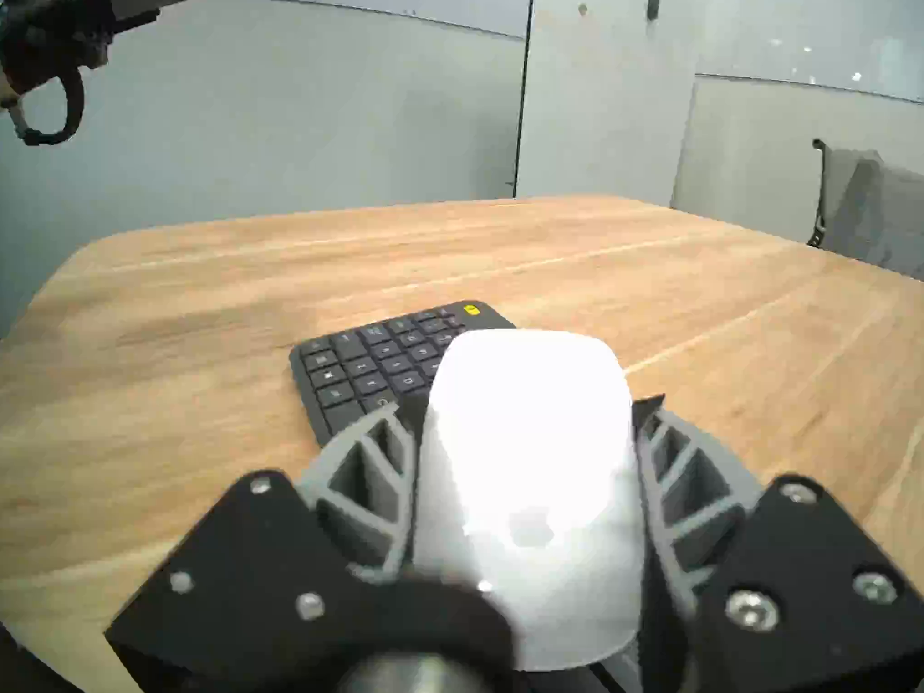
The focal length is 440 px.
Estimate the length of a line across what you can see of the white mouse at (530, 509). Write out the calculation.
True span ≈ 8.3 cm
Opposite edges: (521, 669), (542, 331)
Span in the image = sqrt((542 - 521)^2 + (669 - 331)^2) = 339 px
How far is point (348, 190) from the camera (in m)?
1.854
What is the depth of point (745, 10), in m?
2.379
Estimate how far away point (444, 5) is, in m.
1.813
